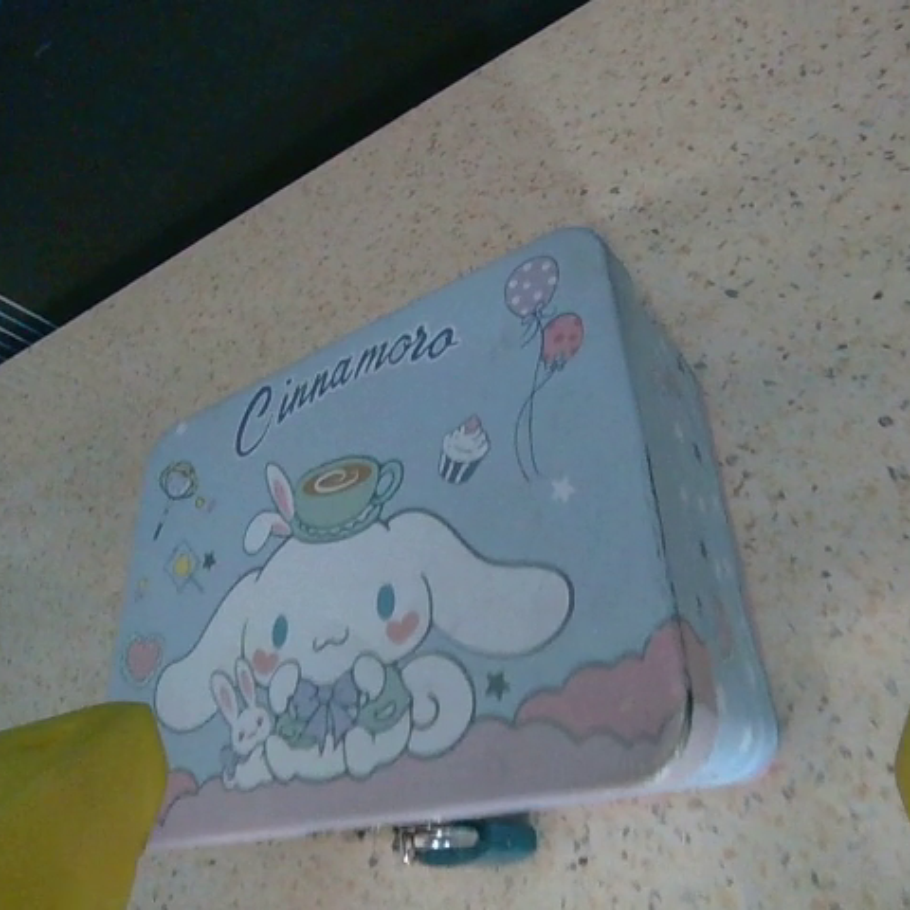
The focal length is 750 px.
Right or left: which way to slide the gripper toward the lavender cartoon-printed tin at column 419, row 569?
Relative to the gripper, the lavender cartoon-printed tin at column 419, row 569 is on the left.
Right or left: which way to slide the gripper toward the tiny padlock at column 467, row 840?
Relative to the gripper, the tiny padlock at column 467, row 840 is on the left.
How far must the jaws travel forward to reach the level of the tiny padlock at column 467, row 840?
The forward distance from the fingertips along the gripper's axis to the tiny padlock at column 467, row 840 is 0.057 m.
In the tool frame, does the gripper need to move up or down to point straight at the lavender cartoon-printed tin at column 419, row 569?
In the gripper's frame, pointing straight at the lavender cartoon-printed tin at column 419, row 569 requires the gripper to move down.
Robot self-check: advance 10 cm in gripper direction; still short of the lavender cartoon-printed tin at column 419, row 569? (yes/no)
No.
